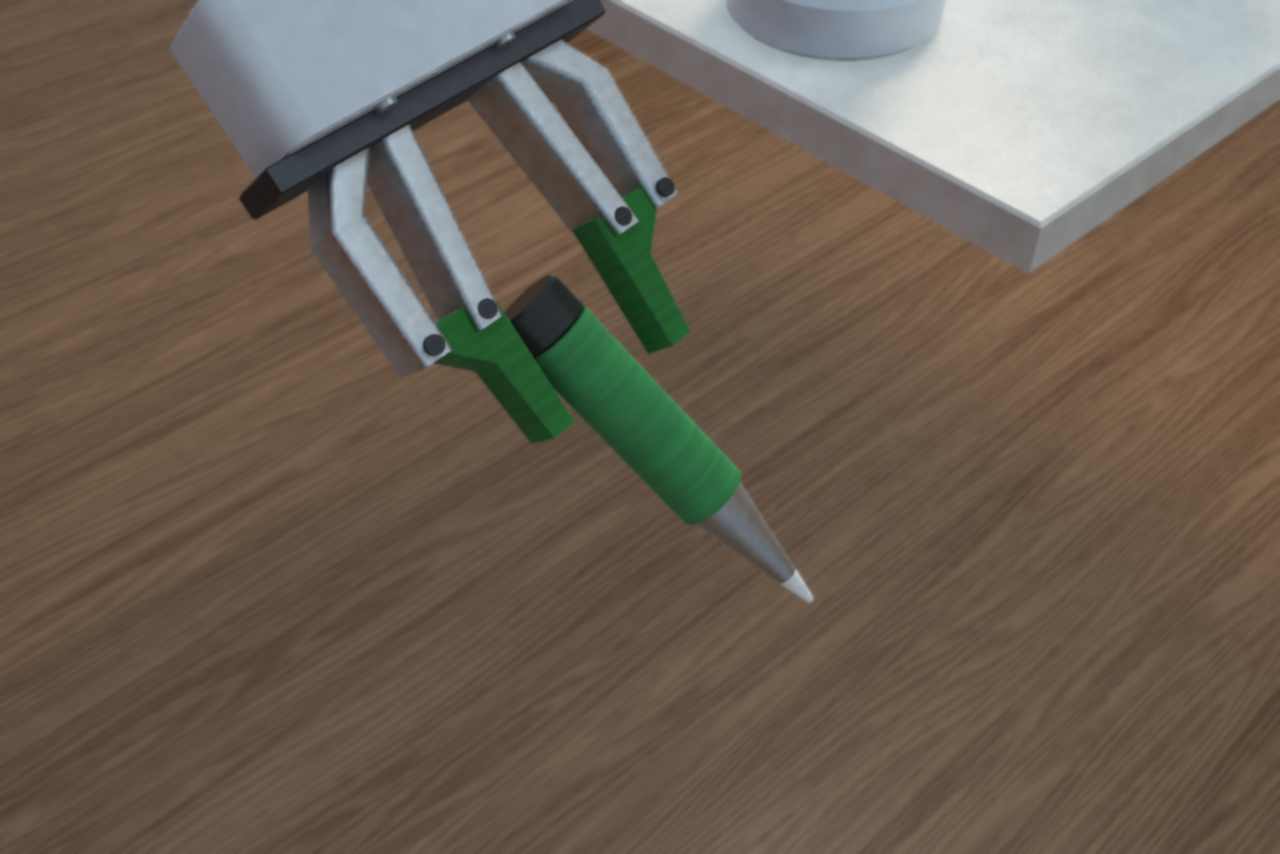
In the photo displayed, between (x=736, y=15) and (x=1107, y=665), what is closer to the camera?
(x=736, y=15)

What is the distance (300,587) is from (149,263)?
0.663m

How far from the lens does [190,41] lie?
260mm

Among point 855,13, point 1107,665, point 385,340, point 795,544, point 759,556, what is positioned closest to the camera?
point 385,340

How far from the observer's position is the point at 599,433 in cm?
30.1

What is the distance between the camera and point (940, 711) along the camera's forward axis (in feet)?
4.333

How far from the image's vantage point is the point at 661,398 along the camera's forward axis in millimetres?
299

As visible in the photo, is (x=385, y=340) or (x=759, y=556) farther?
(x=759, y=556)

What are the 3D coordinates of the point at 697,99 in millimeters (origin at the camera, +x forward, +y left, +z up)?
(2165, -96, 546)

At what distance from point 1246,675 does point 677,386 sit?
731 millimetres

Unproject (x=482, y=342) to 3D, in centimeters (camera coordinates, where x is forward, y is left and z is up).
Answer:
(28.0, 3.4, 1.8)

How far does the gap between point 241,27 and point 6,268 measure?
5.861 feet

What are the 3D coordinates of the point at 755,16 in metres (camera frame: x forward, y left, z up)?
(0.706, -0.063, 0.223)

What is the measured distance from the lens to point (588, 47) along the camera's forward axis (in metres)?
2.289

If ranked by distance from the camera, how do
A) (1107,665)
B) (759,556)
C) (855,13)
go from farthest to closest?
(1107,665) > (855,13) > (759,556)

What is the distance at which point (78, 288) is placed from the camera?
1801mm

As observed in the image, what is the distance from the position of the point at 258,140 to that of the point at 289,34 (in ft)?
0.074

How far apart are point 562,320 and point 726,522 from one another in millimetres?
63

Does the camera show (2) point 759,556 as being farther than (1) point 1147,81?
No

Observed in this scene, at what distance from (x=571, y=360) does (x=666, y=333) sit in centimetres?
2.8

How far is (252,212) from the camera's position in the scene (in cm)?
27.1

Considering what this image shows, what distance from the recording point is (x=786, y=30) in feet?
2.285

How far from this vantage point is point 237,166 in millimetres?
2018
